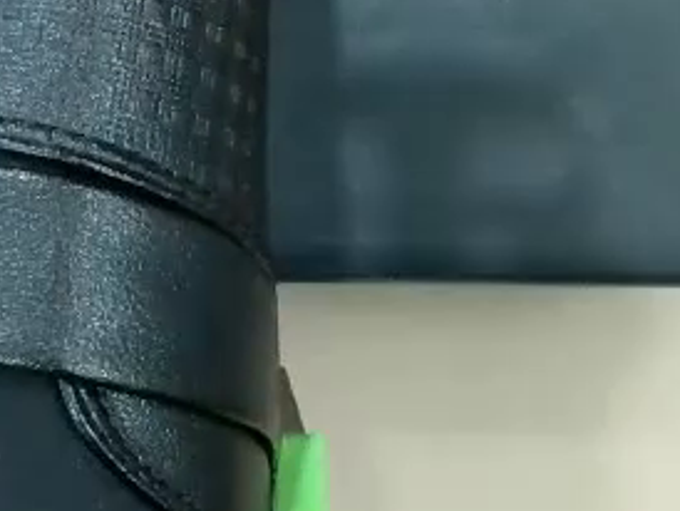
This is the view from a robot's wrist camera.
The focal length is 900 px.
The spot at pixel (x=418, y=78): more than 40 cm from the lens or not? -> no
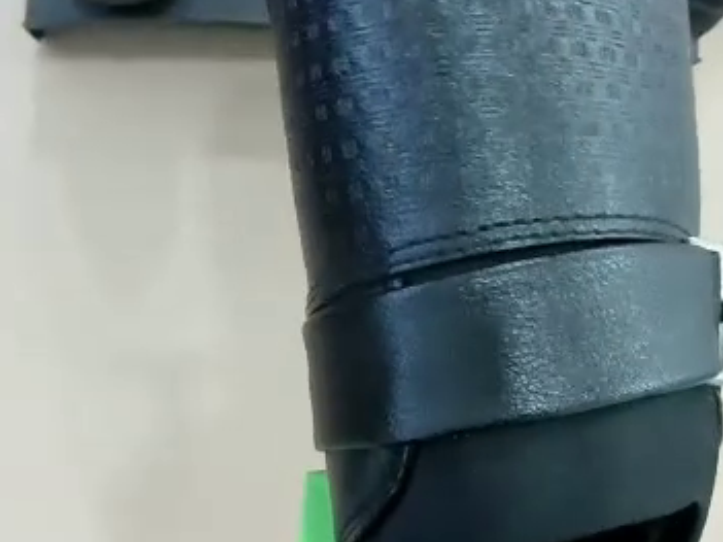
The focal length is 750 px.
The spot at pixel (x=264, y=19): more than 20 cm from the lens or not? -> yes
